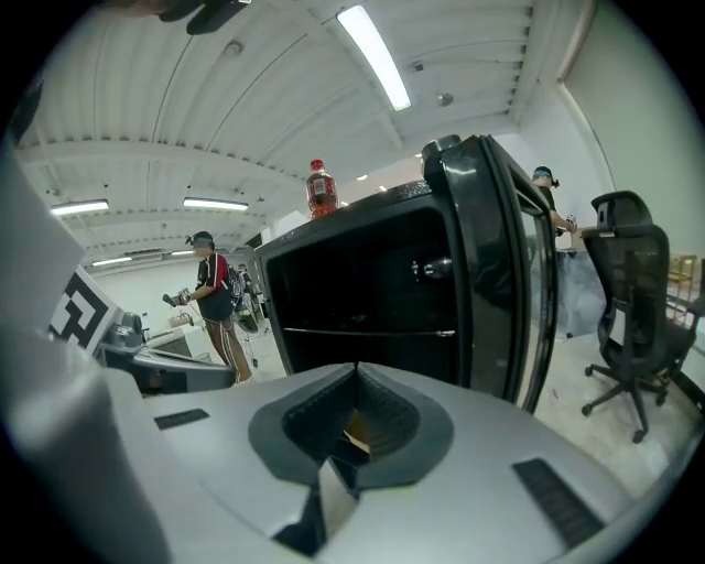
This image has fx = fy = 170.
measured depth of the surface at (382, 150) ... 7.7 feet.
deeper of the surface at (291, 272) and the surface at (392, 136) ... The surface at (392, 136).
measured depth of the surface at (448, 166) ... 0.4 feet.
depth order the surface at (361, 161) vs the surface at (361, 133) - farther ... The surface at (361, 161).
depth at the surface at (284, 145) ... 6.0 feet.
